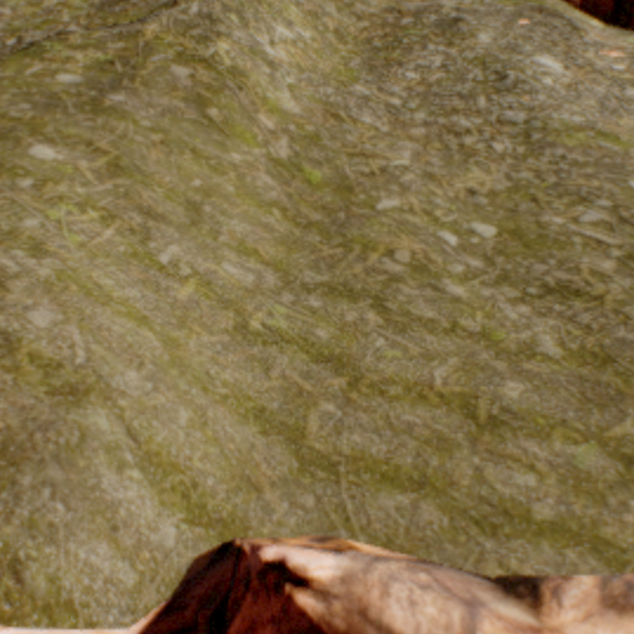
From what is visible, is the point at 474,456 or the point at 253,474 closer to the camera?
the point at 253,474

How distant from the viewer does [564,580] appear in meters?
10.6

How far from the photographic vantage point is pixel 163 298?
1833cm

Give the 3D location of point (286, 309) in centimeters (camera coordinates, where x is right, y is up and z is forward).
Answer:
(-85, 25, 2025)

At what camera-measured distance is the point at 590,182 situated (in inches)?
1125

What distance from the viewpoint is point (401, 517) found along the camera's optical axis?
14309mm

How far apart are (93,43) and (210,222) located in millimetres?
14908

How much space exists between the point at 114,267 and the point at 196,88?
13.9 metres

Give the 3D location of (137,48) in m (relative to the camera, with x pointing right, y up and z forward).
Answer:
(-7.76, 11.66, 31.62)

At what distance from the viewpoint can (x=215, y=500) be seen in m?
13.7

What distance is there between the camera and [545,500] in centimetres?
1500

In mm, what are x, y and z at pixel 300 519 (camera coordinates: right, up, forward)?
(-325, -3642, 13971)

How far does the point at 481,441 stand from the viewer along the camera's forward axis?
16.5 m

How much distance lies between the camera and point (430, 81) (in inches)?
1498

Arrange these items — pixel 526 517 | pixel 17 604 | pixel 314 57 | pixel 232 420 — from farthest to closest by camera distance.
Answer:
1. pixel 314 57
2. pixel 232 420
3. pixel 526 517
4. pixel 17 604

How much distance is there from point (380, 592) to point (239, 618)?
70.9 inches

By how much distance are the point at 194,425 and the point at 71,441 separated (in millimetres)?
2495

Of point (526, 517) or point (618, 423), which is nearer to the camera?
point (526, 517)

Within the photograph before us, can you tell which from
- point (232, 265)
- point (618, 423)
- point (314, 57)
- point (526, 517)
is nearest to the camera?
point (526, 517)

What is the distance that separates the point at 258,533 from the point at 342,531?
1570mm

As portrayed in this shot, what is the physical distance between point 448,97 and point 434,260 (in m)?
15.4

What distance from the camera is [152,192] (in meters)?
22.6

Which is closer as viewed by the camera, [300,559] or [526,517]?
[300,559]
